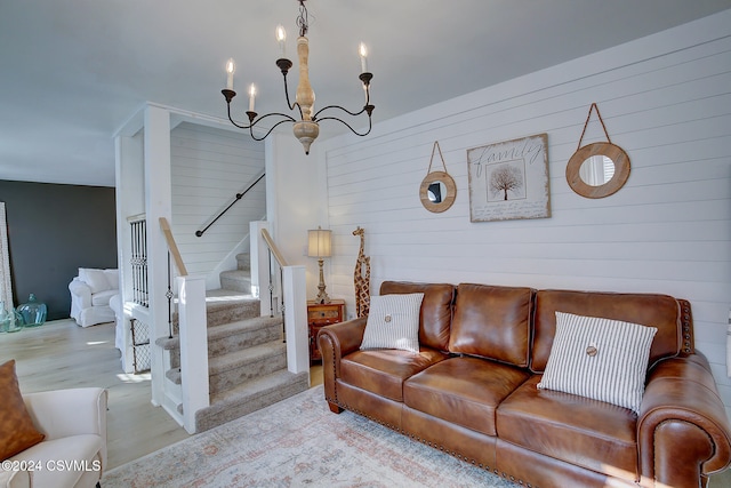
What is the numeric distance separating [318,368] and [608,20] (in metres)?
3.75

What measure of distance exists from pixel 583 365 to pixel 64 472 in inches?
100

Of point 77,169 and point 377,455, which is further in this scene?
point 77,169

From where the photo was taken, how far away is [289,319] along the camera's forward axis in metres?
3.24

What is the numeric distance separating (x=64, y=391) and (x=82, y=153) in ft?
13.8

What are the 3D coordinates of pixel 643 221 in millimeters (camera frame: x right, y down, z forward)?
(1821, -150, 2287)

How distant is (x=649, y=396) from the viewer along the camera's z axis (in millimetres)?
1607

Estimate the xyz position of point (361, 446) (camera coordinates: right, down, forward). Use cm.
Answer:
(-3, 135, 234)

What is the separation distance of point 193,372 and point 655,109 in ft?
11.9

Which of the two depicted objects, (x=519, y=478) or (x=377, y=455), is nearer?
(x=519, y=478)

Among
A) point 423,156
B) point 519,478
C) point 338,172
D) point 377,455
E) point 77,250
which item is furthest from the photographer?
point 77,250

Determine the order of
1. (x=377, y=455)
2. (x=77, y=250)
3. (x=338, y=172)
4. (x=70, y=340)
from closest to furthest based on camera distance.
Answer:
(x=377, y=455) → (x=338, y=172) → (x=70, y=340) → (x=77, y=250)

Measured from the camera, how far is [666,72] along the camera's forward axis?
2203 mm

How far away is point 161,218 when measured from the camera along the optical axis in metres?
3.09

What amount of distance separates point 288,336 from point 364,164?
6.63 feet

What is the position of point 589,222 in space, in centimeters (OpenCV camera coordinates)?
(160, -15, 249)

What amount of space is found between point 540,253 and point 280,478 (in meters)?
2.37

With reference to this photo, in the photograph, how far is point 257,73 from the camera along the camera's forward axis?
2564 millimetres

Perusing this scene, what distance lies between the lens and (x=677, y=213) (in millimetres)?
2182

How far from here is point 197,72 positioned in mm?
2539

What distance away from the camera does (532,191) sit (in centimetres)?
273

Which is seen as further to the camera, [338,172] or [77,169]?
[77,169]

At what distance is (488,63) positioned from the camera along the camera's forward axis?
256 cm
